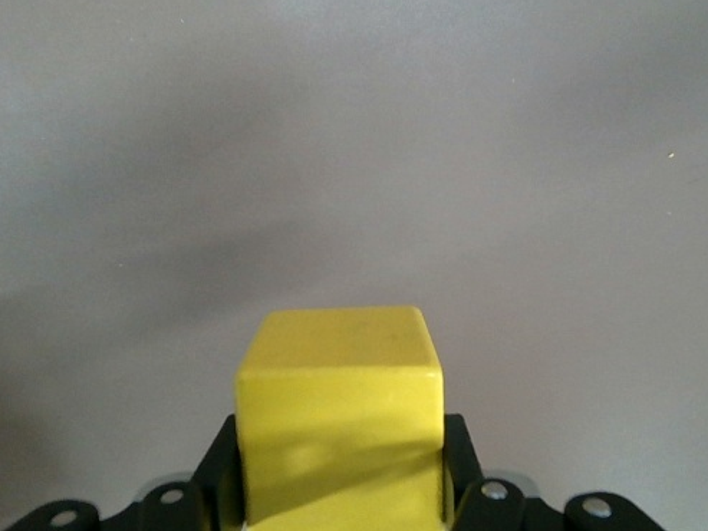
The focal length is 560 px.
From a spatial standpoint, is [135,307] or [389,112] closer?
[389,112]

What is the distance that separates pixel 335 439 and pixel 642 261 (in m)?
0.35

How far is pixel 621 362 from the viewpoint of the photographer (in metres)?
0.45

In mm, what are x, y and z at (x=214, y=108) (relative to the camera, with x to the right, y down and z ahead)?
(-87, -98, 347)

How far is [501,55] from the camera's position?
343mm

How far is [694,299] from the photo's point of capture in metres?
0.43

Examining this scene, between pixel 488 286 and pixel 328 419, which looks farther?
pixel 488 286

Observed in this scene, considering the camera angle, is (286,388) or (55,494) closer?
(286,388)

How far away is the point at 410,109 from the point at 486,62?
0.06m

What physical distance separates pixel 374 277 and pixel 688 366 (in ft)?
0.92

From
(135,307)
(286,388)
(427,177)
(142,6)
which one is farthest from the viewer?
(135,307)

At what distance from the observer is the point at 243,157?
360mm

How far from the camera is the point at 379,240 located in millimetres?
390

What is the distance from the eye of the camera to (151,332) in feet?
1.34

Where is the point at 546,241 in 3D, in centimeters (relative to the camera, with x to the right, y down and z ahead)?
(14.0, -1.7, 39.8)

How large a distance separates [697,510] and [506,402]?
24.8 cm

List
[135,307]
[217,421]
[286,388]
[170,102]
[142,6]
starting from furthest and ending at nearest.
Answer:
1. [217,421]
2. [135,307]
3. [170,102]
4. [142,6]
5. [286,388]

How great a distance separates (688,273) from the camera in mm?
416

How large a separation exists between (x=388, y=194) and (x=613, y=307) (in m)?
0.20

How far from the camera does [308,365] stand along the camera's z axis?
0.14 m

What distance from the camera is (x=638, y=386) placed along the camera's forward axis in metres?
0.46

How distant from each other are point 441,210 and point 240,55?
0.17 meters

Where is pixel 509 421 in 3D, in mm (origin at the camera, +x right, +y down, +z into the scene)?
(130, 130, 463)
